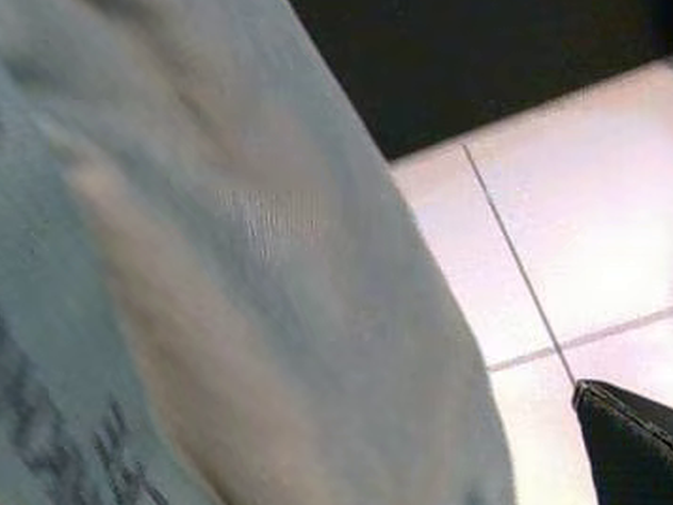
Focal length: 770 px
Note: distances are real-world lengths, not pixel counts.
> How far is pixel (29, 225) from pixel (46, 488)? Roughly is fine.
0.03 metres
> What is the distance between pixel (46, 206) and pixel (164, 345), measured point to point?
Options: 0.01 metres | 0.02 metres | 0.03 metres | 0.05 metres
0.03 metres
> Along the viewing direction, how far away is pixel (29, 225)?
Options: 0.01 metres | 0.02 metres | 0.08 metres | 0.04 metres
0.08 metres
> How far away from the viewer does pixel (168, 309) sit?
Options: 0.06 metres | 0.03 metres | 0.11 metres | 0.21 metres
0.11 metres
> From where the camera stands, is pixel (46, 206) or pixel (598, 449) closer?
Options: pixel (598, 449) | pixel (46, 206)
pixel (46, 206)
